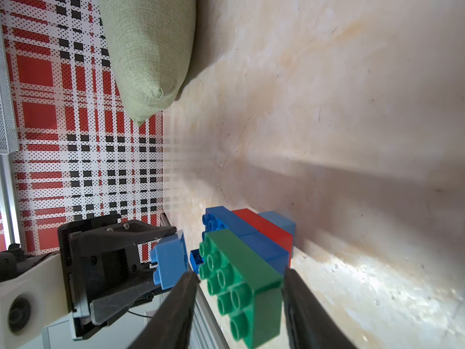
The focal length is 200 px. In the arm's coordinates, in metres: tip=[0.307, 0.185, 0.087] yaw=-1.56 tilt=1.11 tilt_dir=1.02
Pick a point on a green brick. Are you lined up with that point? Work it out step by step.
Green brick: pixel (246, 280)
Where the gripper would land if lowered vertically: (238, 286)
Error right in the picture ≈ 0.008 m
Error up in the picture ≈ 0.006 m
Picture right, in the arm's axes = (cos(yaw), sin(yaw)) = (cos(-1.56), sin(-1.56)) = (0.011, -1.000)
Picture up, in the arm's axes = (-sin(yaw), cos(yaw)) = (1.000, 0.011)
Move = error right × picture right + error up × picture up = 0.008 × (0.011, -1.000) + 0.006 × (1.000, 0.011) = (0.006, -0.008) m
Target = tip + move = (0.307, 0.185) + (0.006, -0.008) = (0.313, 0.177) m
Length of the move = √(0.006² + (-0.008)²) = 0.010 m
Lined up (within 0.02 m)? 0.010 < 0.02, so yes
